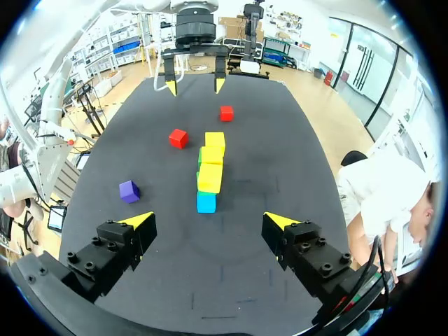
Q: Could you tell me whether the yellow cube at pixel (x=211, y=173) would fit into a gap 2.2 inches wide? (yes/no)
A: Yes
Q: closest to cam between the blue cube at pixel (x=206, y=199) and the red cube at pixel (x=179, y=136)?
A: blue cube
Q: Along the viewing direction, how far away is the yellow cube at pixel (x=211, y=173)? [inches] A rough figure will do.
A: 8
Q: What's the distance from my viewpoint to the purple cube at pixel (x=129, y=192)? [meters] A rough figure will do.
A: 0.23
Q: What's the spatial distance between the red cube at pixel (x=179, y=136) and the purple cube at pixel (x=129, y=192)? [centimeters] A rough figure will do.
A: 16
